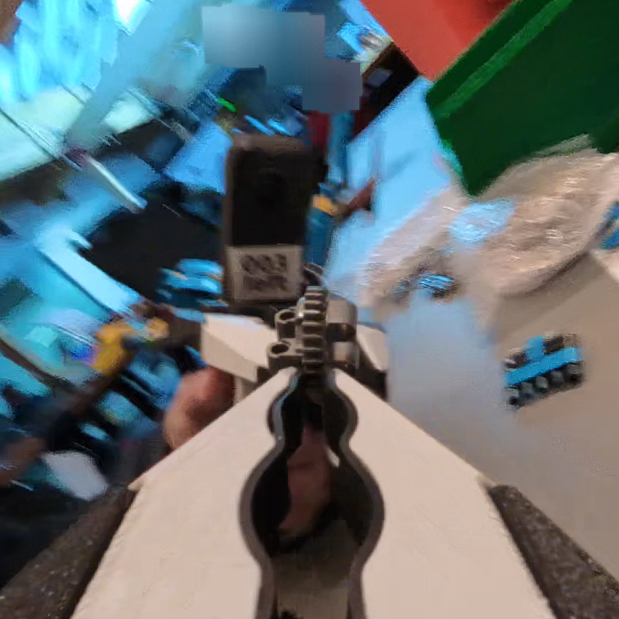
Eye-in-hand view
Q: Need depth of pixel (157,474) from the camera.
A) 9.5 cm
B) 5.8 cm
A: A) 9.5 cm
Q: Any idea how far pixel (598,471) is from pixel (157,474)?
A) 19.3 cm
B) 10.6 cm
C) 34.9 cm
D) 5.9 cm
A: A) 19.3 cm
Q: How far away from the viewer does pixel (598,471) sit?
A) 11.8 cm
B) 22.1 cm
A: B) 22.1 cm
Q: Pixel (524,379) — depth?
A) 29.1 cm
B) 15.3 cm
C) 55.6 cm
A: A) 29.1 cm
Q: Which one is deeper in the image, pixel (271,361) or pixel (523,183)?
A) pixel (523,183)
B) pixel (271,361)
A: A) pixel (523,183)
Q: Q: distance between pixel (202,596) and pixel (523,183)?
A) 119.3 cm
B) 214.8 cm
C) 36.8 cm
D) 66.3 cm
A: C) 36.8 cm
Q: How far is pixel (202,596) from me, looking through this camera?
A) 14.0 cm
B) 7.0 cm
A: B) 7.0 cm
